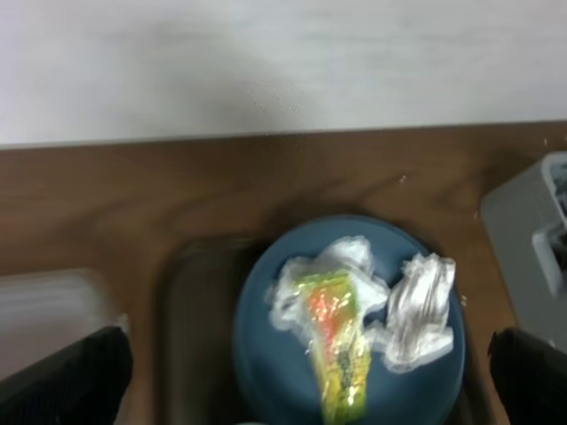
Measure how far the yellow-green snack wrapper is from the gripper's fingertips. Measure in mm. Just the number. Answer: 258
